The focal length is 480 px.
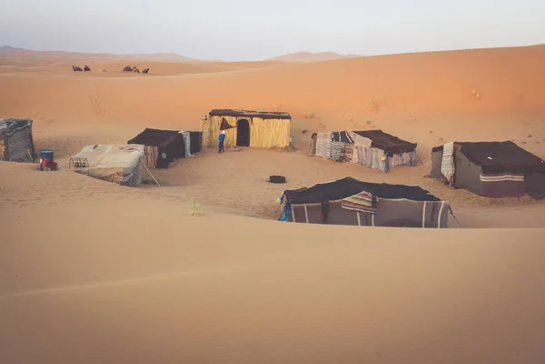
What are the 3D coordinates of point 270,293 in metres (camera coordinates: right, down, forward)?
(-0.02, 1.18, 5.07)

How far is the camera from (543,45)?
4159 centimetres

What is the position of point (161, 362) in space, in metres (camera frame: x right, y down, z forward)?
(-0.85, 1.38, 3.68)

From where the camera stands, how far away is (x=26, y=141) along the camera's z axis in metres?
20.9

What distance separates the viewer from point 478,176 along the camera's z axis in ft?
51.3

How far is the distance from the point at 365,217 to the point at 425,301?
6800mm

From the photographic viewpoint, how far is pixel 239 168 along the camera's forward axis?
19.7 meters

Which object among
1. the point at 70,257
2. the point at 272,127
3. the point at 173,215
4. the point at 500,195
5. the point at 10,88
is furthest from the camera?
the point at 10,88

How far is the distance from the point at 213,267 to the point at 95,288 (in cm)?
144

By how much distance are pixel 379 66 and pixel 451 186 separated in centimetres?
2319

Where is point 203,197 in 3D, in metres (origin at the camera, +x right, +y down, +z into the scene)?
(-2.06, 0.48, 14.39)

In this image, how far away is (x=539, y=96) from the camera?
32.6 metres

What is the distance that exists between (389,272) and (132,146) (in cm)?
1364

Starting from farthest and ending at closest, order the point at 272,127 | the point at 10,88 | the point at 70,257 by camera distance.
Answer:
the point at 10,88 → the point at 272,127 → the point at 70,257

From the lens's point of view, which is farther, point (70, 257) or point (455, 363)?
point (70, 257)

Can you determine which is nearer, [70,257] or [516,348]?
[516,348]

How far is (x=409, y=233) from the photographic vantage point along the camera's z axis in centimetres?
847

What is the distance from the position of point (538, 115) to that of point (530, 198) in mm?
17579

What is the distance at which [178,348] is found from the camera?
3.87 m

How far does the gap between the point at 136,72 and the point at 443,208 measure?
44205 millimetres

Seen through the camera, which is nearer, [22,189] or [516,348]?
[516,348]

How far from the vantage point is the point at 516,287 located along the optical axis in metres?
5.18

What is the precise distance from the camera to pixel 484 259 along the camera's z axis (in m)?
6.37
